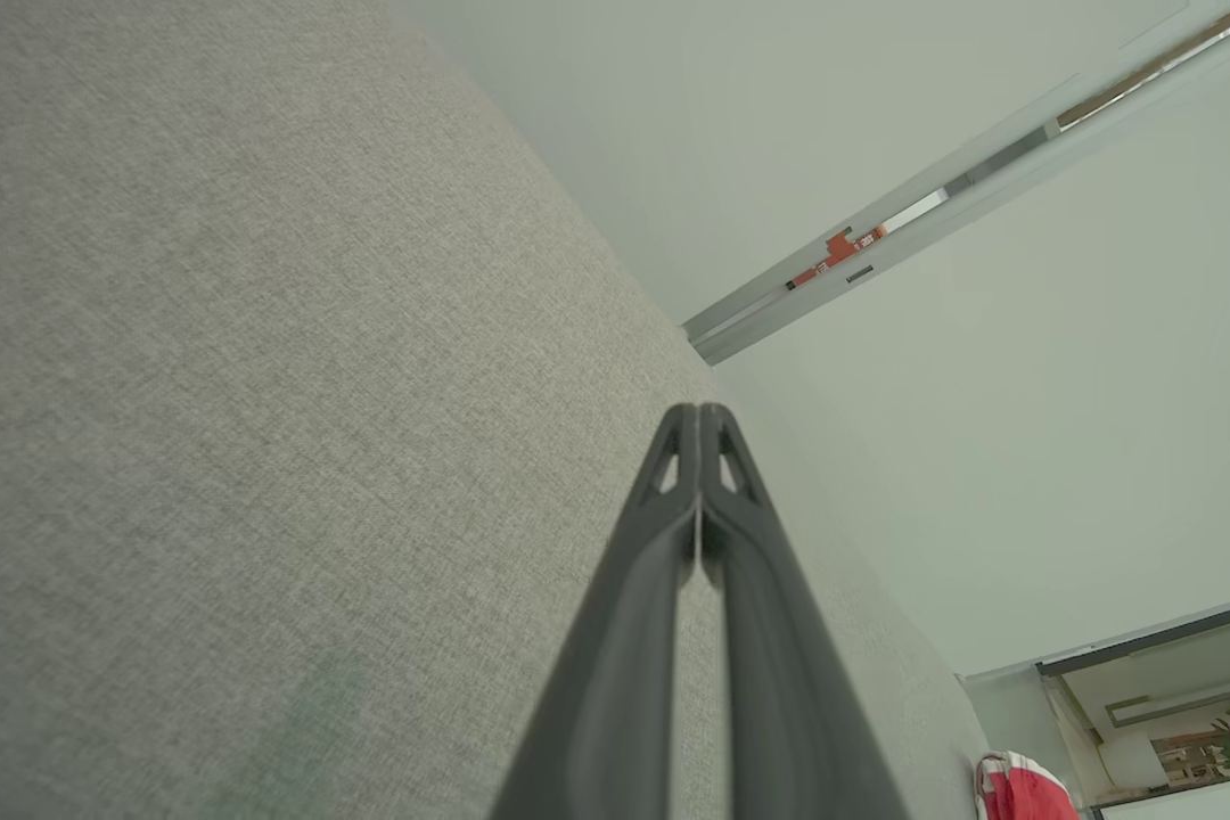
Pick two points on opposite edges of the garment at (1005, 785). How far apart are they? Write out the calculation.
Physical size: about 7.4 cm
Edge pixels: (974, 785), (1063, 785)
Size in pixels = 1063 - 974 = 89 px
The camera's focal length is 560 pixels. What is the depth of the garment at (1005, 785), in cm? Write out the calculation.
Depth = focal length * physical size / size in pixels = 560 * 7.4 / 89 = 46.6 cm
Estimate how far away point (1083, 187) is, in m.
0.628
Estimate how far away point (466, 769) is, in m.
0.158
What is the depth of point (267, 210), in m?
0.187
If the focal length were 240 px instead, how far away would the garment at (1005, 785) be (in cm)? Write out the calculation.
Depth = focal length * physical size / size in pixels = 240 * 7.4 / 89 = 20.0 cm
